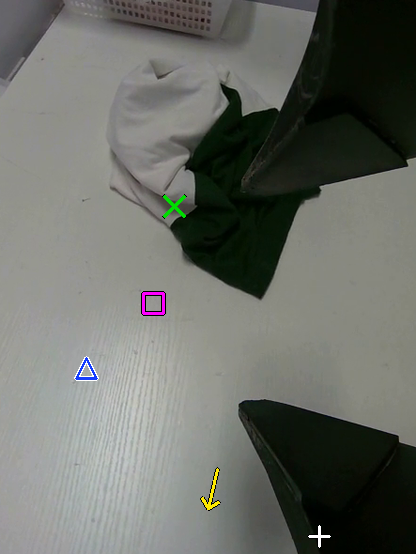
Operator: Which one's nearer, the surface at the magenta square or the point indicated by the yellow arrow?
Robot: The point indicated by the yellow arrow, it seems.
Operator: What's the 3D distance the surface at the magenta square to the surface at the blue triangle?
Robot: It's about 9.1 cm.
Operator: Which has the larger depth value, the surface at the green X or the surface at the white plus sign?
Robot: The surface at the green X lies farther out.
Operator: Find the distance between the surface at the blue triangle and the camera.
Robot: Approximately 33.9 cm.
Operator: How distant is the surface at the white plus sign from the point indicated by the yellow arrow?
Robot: I'd say 26.1 cm.
